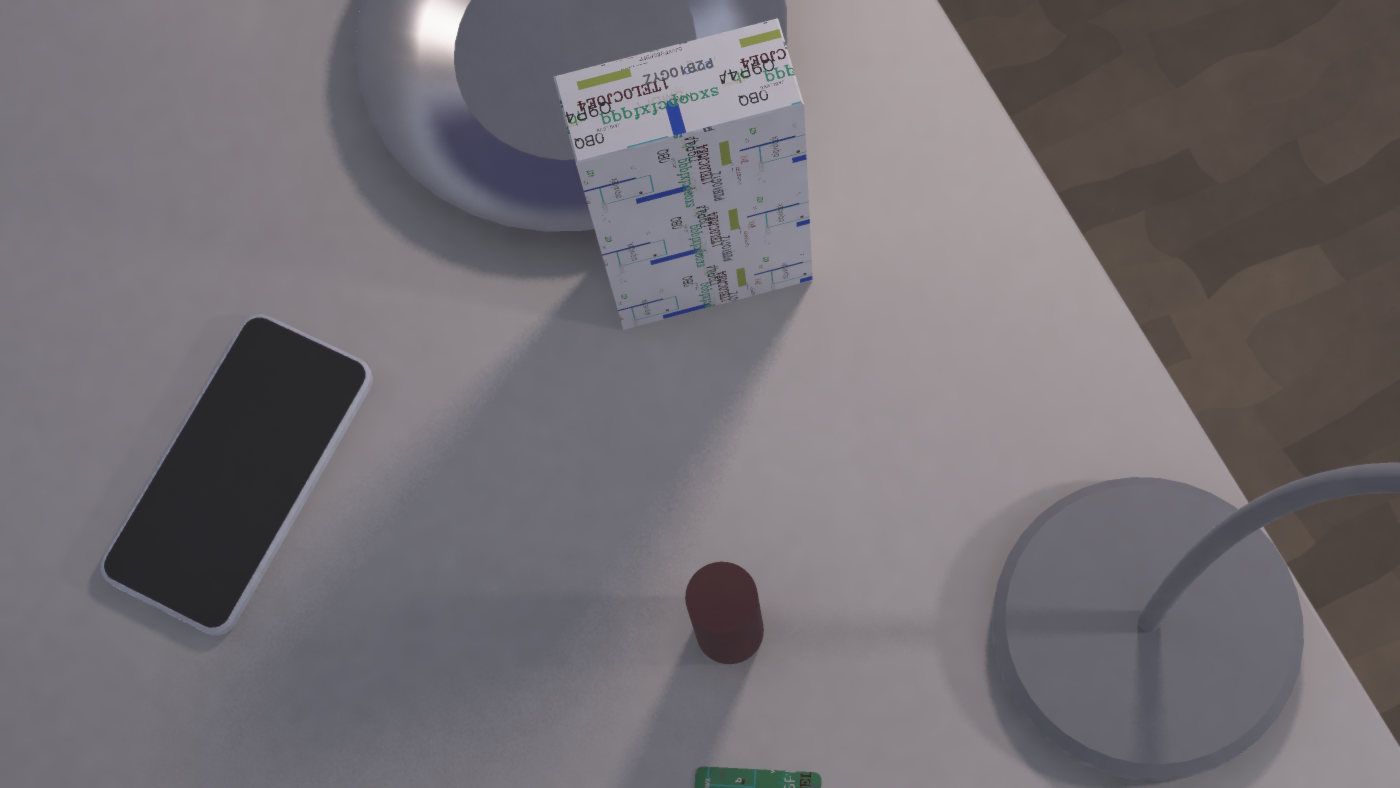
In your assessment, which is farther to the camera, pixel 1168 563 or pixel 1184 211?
pixel 1184 211

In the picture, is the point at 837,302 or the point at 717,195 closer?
the point at 717,195

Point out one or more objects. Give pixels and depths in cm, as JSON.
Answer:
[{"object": "box", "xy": [694, 171], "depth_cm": 86.3}]

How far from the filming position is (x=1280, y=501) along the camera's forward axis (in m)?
0.720

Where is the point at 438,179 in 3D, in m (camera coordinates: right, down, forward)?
(-0.121, -0.100, 1.010)

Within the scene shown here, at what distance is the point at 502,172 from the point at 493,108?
0.123ft

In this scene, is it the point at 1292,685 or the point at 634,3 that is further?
the point at 634,3

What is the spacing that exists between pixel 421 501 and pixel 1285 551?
37.15 inches

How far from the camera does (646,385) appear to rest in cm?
99.1

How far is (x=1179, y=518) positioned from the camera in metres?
0.936

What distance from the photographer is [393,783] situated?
3.083 ft

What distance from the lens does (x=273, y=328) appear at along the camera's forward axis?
1004 millimetres

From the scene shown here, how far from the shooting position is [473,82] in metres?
1.043

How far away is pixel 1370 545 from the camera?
1712 mm

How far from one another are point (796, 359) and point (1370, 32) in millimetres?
1055

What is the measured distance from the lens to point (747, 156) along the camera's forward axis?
2.828 feet

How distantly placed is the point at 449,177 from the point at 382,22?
0.090 meters

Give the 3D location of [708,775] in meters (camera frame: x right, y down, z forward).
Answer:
(0.004, 0.163, 0.931)
